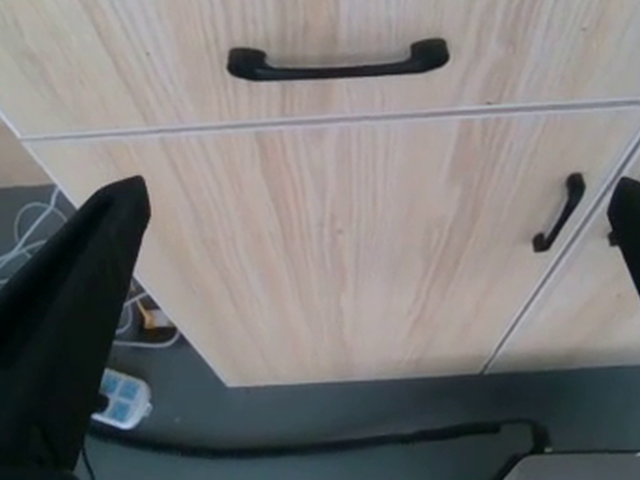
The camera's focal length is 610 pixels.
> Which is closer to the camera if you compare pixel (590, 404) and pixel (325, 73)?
Pixel (325, 73).
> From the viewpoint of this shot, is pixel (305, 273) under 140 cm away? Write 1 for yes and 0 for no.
1
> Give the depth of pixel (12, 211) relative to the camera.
About 124.4 cm.
